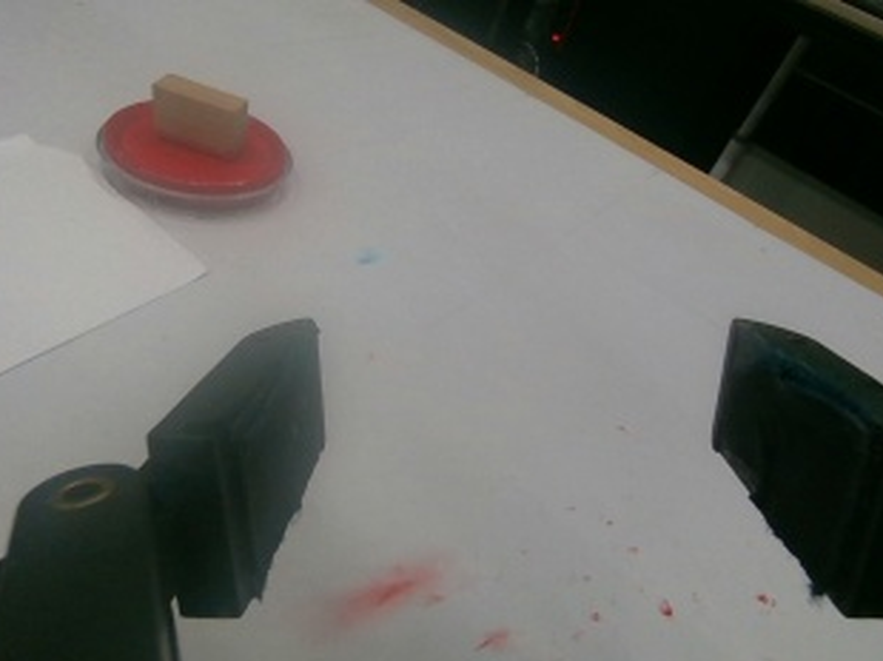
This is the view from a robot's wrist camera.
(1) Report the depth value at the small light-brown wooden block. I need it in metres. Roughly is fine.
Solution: approx. 0.25 m
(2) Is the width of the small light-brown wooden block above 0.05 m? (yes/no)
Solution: no
